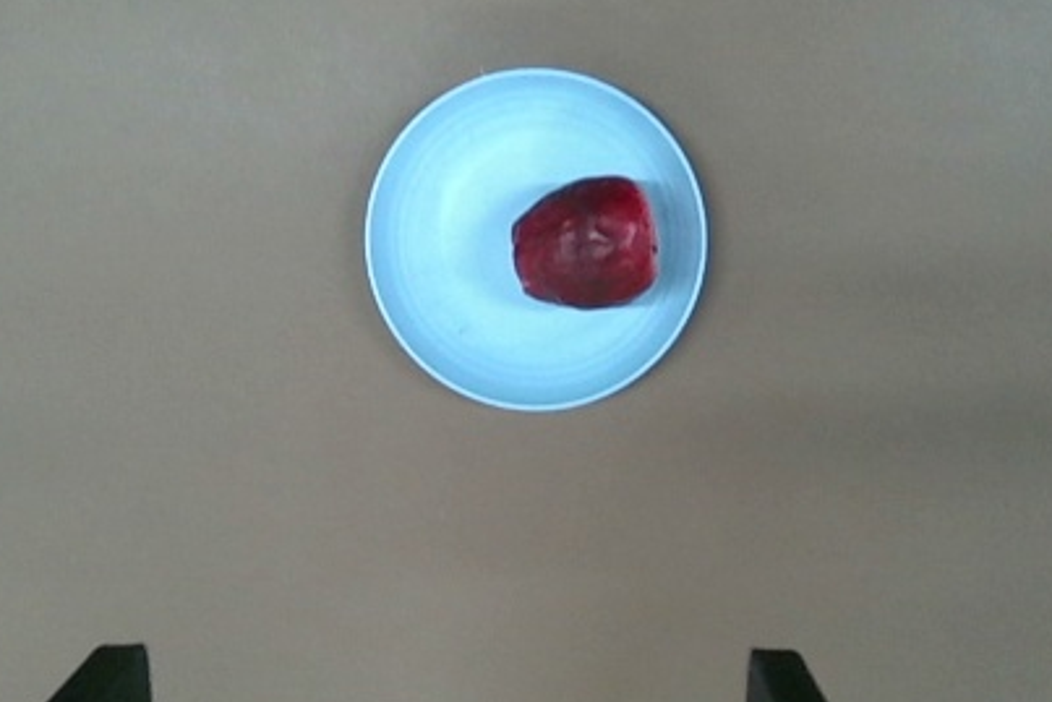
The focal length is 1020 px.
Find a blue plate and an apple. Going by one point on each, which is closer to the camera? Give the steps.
Blue plate: pixel (499, 139), depth: about 59.8 cm
Apple: pixel (583, 238), depth: about 54.1 cm
Compare the depths: 54.1 < 59.8
Closer to the camera: apple
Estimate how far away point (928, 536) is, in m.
0.63
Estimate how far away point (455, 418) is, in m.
0.64
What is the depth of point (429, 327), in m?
0.62
